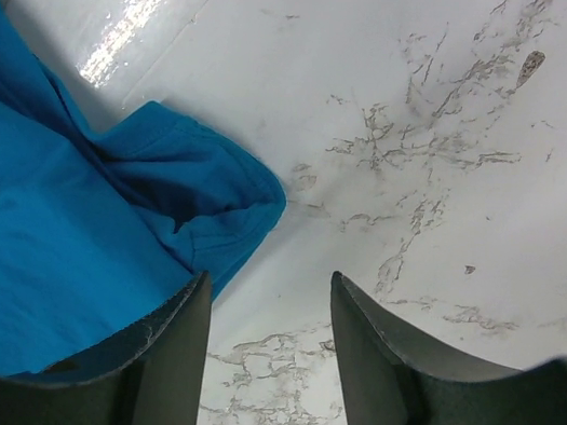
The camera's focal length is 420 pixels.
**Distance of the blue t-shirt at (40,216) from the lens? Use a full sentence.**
From the lens, the blue t-shirt at (40,216) is about 16.1 cm away.

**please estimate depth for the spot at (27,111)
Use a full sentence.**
The spot at (27,111) appears at a camera distance of 16.9 cm.

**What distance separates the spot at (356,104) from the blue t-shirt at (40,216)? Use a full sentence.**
The distance from the spot at (356,104) to the blue t-shirt at (40,216) is 13.7 cm.

